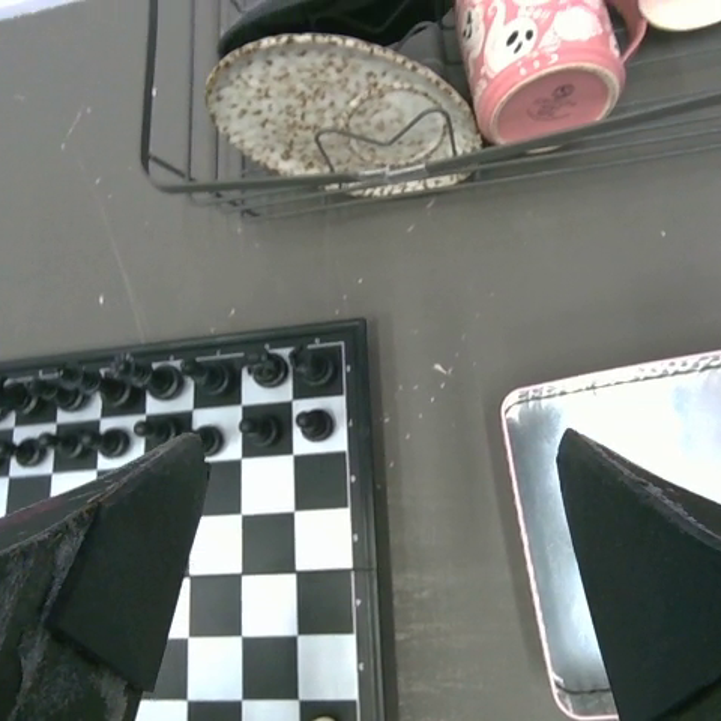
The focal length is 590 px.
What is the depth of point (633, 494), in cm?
10.5
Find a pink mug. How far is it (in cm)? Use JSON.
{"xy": [543, 59], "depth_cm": 30.7}
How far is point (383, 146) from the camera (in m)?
0.357
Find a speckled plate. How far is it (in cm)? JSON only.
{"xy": [286, 89], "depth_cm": 34.5}
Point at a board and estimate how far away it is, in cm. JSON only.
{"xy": [275, 639], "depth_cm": 35.1}
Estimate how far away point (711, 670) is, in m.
0.080
